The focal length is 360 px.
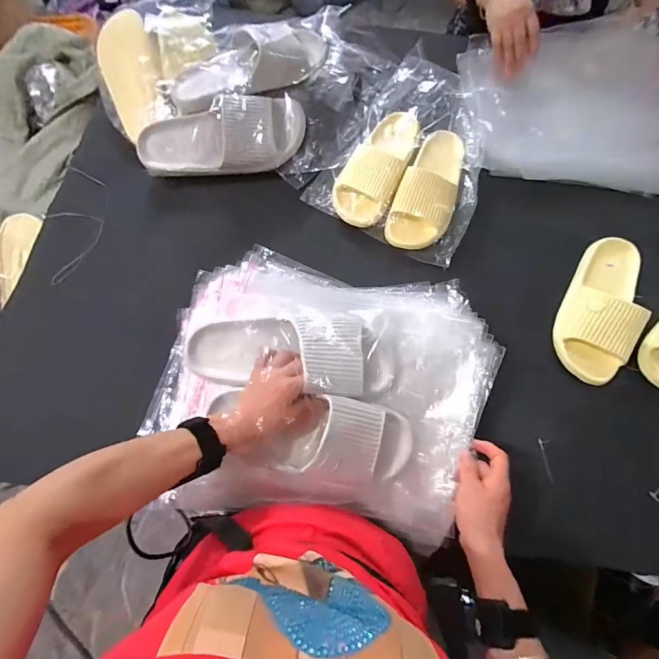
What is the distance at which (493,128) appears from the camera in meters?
0.67

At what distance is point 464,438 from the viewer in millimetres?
485

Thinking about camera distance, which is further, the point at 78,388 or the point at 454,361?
the point at 78,388

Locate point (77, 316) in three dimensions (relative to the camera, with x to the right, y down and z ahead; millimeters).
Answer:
(-436, -23, 623)

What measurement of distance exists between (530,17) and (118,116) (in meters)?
0.80

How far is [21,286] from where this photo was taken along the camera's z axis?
0.59 meters

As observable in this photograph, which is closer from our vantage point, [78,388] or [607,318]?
[607,318]

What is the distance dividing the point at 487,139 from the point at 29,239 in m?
0.87

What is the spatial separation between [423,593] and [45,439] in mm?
651

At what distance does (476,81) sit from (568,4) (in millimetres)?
382

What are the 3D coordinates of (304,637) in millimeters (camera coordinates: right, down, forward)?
(-13, 153, 179)

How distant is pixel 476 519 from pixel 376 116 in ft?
2.17

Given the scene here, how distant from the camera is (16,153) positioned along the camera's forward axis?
70.3 cm

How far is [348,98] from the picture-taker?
0.67m

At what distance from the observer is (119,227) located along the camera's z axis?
0.65 m

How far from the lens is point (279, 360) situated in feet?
1.47

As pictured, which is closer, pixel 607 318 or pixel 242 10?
pixel 607 318

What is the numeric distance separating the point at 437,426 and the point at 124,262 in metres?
0.59

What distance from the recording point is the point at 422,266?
62.6 centimetres

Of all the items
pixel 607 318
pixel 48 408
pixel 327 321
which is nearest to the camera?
pixel 327 321

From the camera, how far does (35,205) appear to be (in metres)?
0.68

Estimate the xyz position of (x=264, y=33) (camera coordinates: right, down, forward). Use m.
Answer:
(-0.105, -0.483, 0.587)

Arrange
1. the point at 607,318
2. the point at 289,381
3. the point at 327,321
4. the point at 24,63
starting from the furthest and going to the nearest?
1. the point at 24,63
2. the point at 607,318
3. the point at 327,321
4. the point at 289,381
